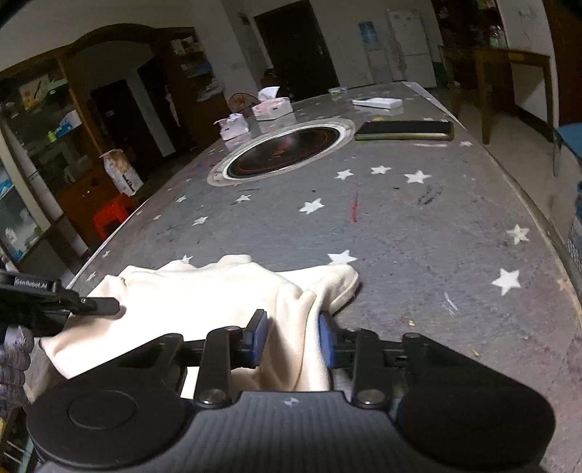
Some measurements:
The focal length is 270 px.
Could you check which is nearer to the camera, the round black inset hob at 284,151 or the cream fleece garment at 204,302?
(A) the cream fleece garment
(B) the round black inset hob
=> A
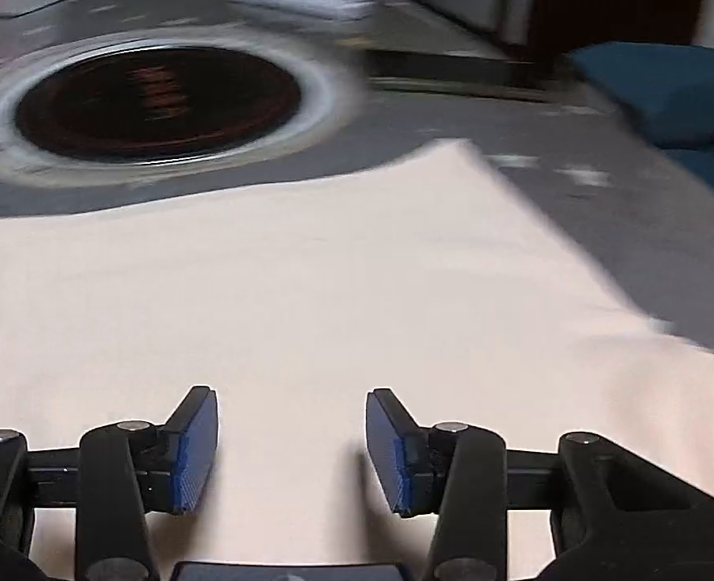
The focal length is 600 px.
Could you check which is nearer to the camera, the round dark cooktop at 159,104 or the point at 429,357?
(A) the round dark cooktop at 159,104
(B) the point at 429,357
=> B
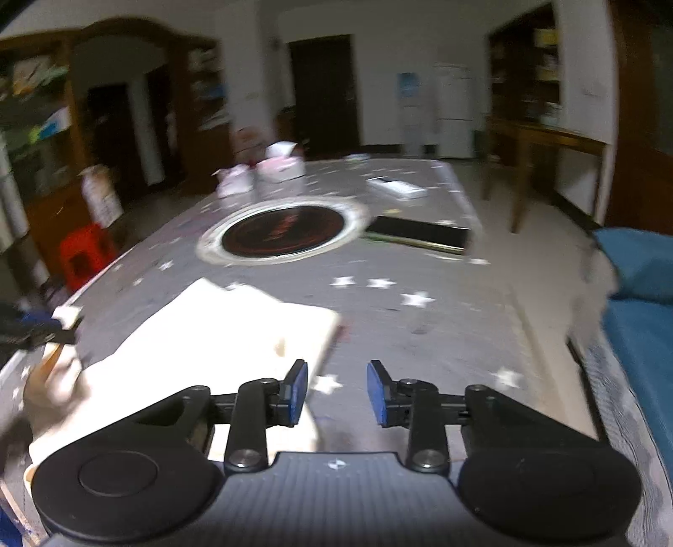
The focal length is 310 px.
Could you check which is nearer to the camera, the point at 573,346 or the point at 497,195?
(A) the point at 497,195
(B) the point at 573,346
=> B
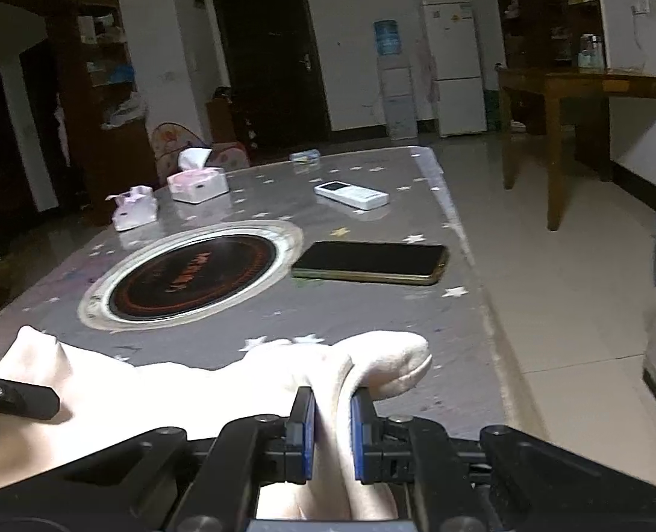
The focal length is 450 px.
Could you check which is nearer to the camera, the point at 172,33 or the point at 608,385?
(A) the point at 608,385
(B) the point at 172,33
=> A
